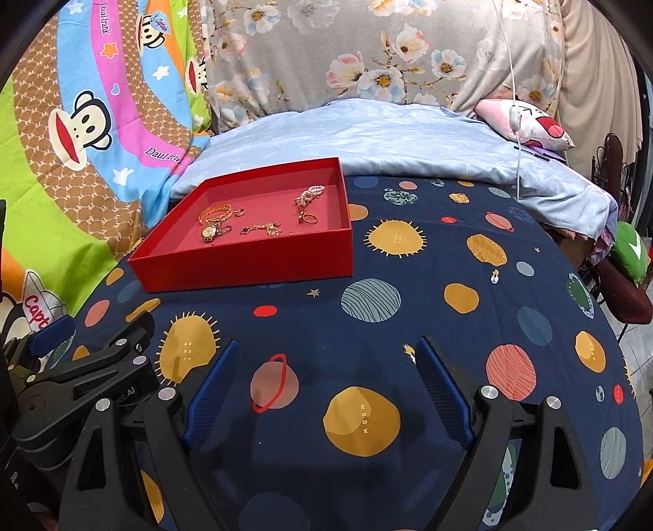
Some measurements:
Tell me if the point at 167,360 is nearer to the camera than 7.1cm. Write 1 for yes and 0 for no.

0

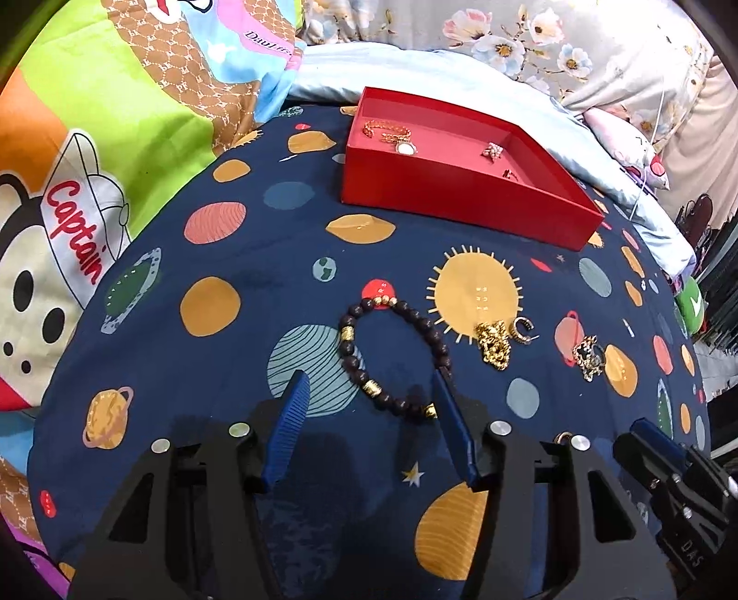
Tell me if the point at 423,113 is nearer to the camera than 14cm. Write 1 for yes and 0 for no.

0

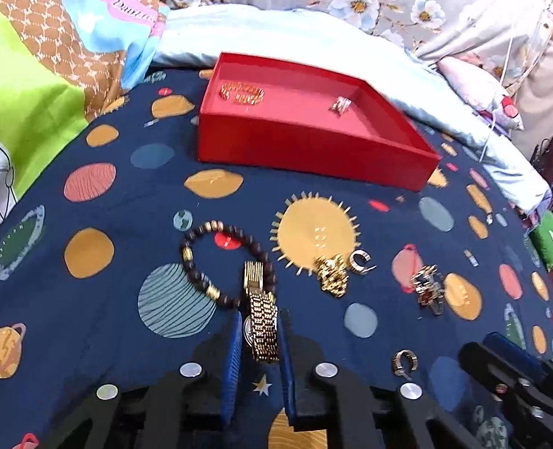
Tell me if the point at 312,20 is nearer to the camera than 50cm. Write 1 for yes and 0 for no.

0

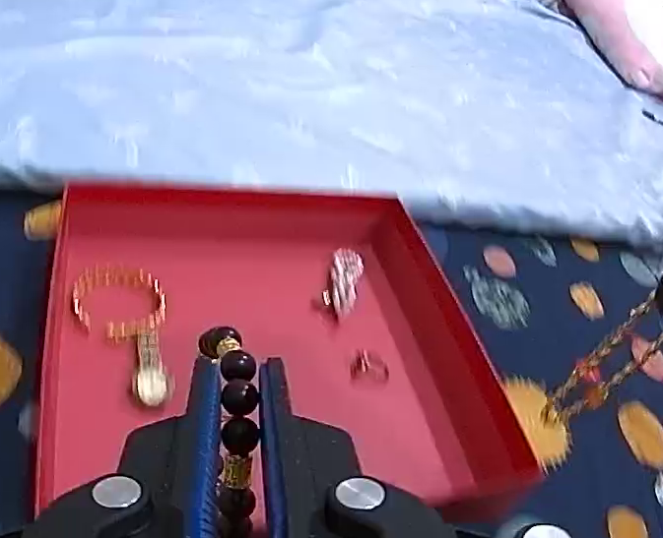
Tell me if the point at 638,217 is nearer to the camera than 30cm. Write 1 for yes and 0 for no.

0

